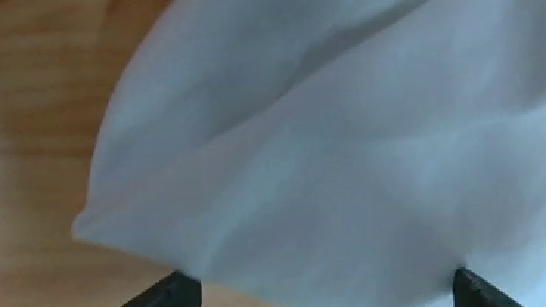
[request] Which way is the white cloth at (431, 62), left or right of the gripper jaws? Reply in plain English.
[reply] To grasp the white cloth, the jaws have to slide right.
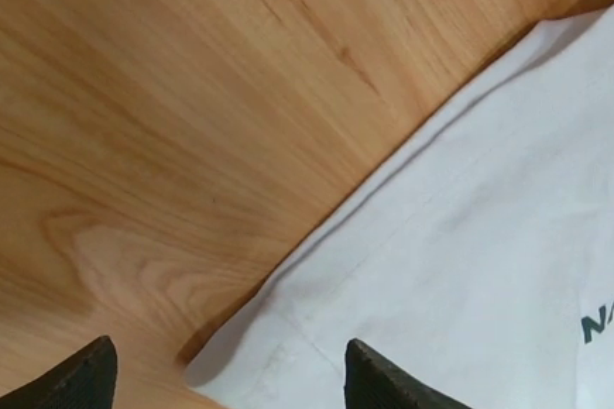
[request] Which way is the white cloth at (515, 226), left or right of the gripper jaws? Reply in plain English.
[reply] To grasp the white cloth, the jaws have to slide right.
